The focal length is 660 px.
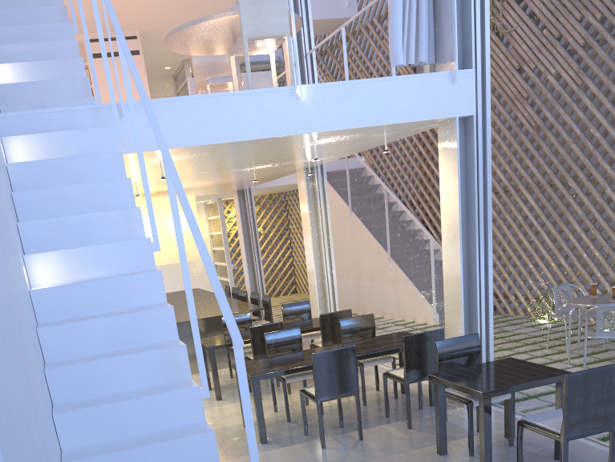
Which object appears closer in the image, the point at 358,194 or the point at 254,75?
the point at 254,75

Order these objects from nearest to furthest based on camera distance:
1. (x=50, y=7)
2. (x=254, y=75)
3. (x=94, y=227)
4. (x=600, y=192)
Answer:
(x=94, y=227)
(x=50, y=7)
(x=254, y=75)
(x=600, y=192)

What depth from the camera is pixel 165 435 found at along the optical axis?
154 centimetres

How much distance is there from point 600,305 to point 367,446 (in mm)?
1366

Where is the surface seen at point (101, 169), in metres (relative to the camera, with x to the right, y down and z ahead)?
(-0.68, -0.19, 2.32)

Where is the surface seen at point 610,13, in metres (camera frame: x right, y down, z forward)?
(1.74, -1.16, 4.59)

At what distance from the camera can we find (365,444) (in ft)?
8.82

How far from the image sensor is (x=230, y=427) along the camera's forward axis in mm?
3153

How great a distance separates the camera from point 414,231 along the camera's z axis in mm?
6253

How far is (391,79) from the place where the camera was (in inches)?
115

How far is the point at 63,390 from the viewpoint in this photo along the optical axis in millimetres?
1620

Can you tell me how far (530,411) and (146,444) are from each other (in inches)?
79.6

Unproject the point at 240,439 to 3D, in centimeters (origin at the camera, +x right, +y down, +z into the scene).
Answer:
(-30, 93, 295)

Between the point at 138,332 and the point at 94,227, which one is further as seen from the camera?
the point at 94,227

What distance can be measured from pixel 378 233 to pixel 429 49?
3.18m

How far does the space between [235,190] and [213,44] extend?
10.1 feet

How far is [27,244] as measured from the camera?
203cm

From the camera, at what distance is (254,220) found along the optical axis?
21.6 feet

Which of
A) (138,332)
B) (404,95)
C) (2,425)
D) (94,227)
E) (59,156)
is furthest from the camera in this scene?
(404,95)

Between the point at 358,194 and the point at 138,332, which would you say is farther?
the point at 358,194

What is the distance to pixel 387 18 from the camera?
22.1 feet

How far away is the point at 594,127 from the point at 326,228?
1747 millimetres

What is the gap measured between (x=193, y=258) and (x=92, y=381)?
3051mm
